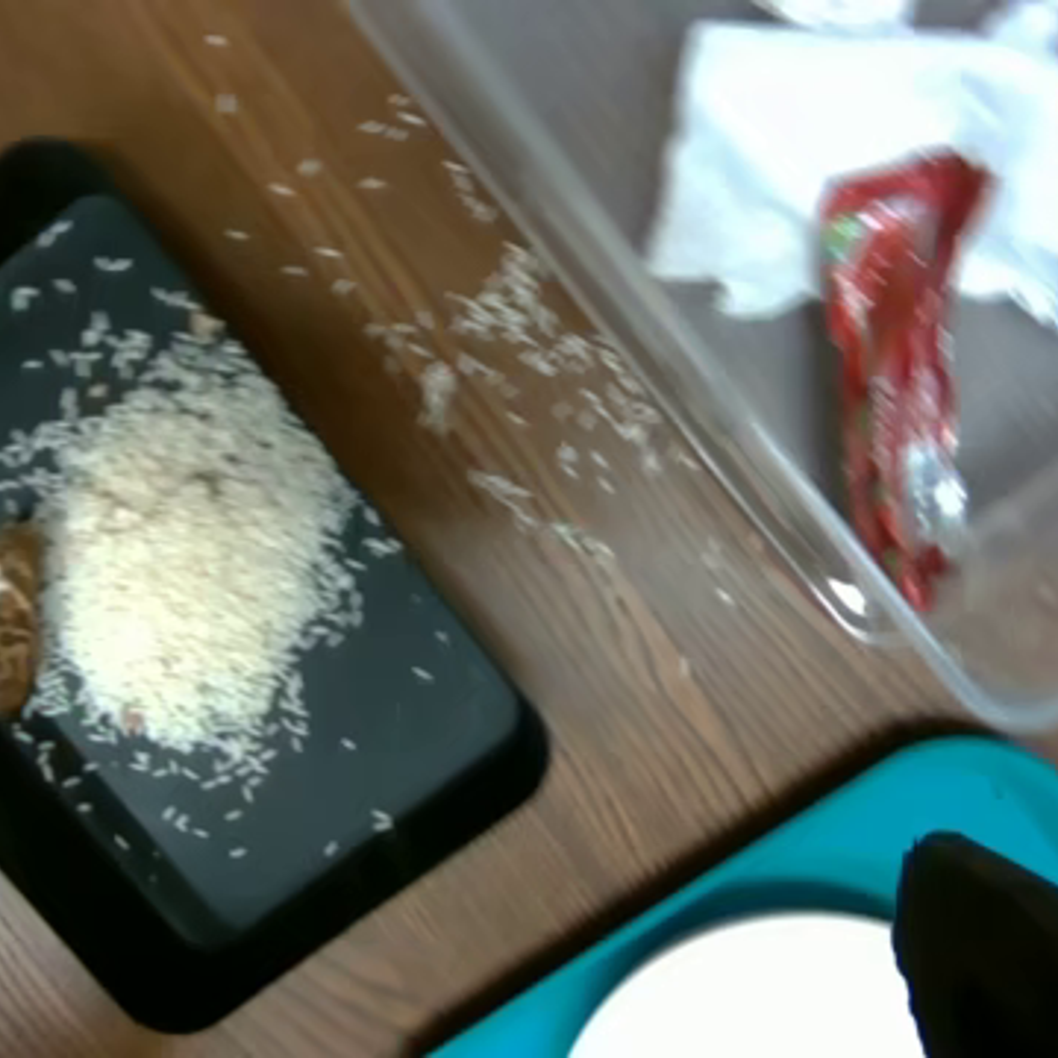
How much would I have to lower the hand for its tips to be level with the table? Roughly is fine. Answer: 255 mm.
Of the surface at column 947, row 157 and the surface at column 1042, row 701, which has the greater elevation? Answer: The surface at column 1042, row 701.
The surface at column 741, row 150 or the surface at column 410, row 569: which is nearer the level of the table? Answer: The surface at column 410, row 569.
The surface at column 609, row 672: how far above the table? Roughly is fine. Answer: 0 mm.
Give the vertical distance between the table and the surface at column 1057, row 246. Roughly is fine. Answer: 36 mm.
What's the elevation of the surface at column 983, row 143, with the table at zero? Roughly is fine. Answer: 44 mm.
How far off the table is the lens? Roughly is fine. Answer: 344 mm.
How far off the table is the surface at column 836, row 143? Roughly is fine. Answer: 38 mm.
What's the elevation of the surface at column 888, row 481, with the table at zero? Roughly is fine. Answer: 42 mm.
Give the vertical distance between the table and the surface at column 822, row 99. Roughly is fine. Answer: 41 mm.
